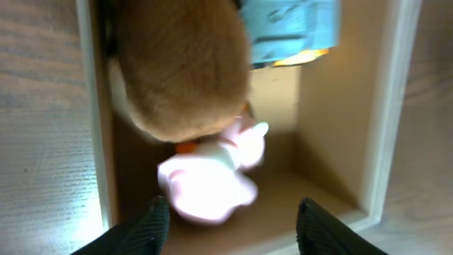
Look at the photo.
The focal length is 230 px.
From the gripper's fingertips, is the brown plush toy seen at (185, 71) at most 4 cm away in a straight line? No.
With the gripper heading straight on, would it pass within 1 cm of the pink toy seen at (211, 176)? No.
